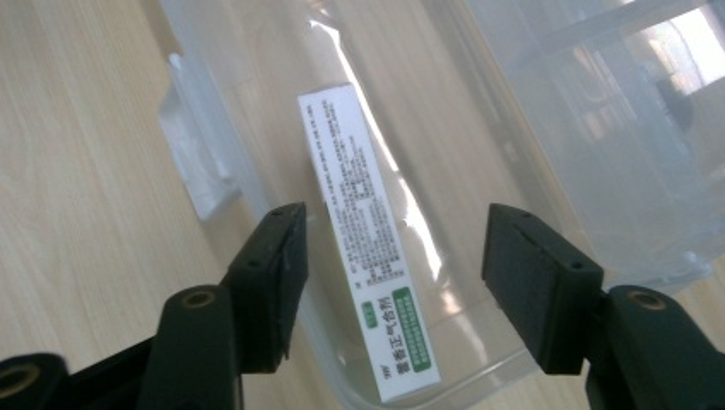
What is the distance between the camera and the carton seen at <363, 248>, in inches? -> The z-distance from the camera to the carton seen at <363, 248> is 6.3 inches.
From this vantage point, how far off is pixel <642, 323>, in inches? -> Pixel <642, 323> appears at a camera distance of 2.3 inches.
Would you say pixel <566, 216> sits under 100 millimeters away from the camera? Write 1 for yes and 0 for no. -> 0
